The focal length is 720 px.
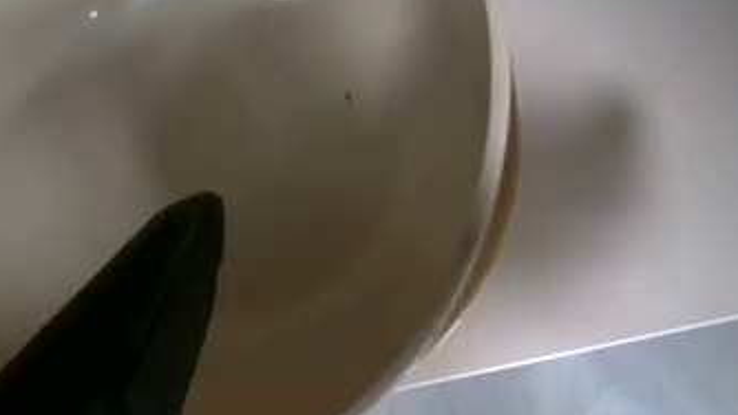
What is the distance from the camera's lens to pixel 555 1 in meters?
0.19

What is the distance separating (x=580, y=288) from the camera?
0.19 m

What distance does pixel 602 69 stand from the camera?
0.19m

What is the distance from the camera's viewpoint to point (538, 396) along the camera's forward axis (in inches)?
22.91

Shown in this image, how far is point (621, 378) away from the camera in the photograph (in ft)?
1.85

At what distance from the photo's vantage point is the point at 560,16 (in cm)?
19.3

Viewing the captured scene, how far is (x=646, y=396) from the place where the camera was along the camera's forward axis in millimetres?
555

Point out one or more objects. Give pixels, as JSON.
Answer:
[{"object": "bowl", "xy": [142, 144]}]

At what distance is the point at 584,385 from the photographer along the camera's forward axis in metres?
0.57
